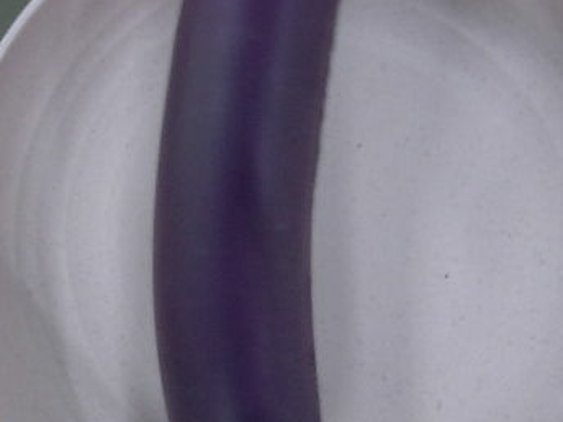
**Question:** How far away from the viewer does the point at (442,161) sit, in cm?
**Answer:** 22.6 centimeters from the camera.

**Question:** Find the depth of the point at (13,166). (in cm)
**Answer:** Maybe 20.9 centimeters.

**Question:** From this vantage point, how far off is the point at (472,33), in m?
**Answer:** Around 0.222 meters.

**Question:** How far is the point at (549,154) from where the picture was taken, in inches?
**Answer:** Estimated at 8.9 inches.

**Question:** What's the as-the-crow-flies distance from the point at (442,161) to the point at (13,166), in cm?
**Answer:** Just about 12.3 centimeters.

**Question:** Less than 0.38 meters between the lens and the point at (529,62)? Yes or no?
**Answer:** yes

